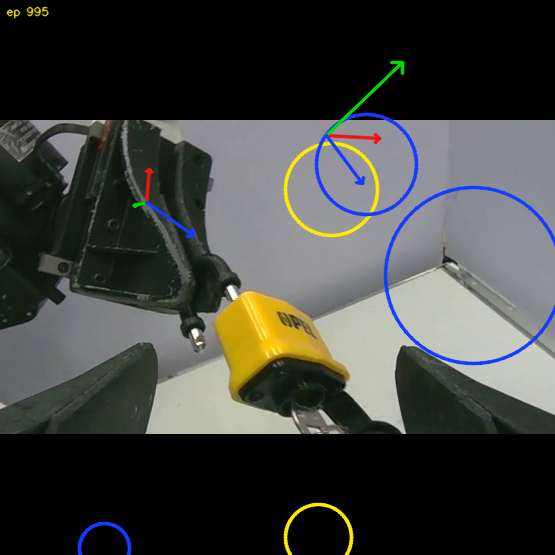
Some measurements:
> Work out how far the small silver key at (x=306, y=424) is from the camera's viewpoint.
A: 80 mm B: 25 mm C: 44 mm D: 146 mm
D: 146 mm
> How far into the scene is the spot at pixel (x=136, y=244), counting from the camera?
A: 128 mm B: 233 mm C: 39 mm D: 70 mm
B: 233 mm
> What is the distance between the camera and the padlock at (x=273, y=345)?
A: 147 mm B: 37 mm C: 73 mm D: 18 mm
A: 147 mm
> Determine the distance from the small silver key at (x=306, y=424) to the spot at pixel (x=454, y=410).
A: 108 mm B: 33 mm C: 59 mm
C: 59 mm
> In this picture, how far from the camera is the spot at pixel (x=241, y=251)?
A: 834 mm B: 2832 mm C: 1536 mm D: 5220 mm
A: 834 mm
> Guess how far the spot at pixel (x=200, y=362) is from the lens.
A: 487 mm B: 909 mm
B: 909 mm
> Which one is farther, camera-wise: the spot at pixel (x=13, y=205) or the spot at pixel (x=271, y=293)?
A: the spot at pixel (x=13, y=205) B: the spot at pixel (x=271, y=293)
B: the spot at pixel (x=271, y=293)
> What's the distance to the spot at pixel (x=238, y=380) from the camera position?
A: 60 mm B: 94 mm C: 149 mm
C: 149 mm
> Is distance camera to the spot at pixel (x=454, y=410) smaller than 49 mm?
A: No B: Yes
A: No
